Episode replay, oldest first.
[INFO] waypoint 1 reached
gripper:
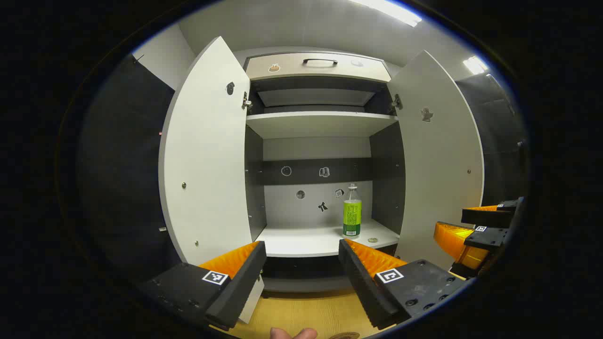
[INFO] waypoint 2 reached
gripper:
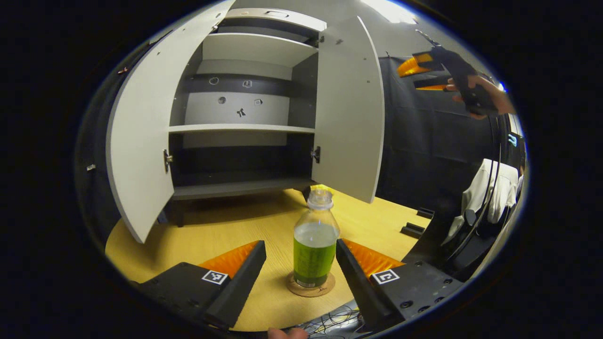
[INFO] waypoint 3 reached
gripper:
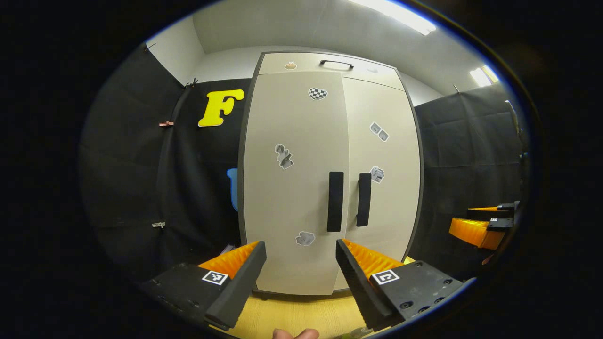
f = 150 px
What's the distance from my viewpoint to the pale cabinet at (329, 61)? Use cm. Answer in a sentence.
The pale cabinet at (329, 61) lies at roughly 38.4 centimetres from the camera.
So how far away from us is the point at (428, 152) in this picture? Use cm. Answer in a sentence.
Measured from the camera, the point at (428, 152) is 79.1 centimetres away.
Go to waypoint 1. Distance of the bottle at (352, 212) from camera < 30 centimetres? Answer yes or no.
no
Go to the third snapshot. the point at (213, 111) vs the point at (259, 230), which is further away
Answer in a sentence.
Between the point at (213, 111) and the point at (259, 230), the greater distance from the camera belongs to the point at (213, 111).
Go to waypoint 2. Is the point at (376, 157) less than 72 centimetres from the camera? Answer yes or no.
yes
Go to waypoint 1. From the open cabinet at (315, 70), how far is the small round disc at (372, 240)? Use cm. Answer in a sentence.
A straight line from the open cabinet at (315, 70) to the small round disc at (372, 240) would be 66.2 centimetres long.
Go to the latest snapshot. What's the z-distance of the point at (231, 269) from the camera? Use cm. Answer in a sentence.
The point at (231, 269) sits 8.0 centimetres from the camera.
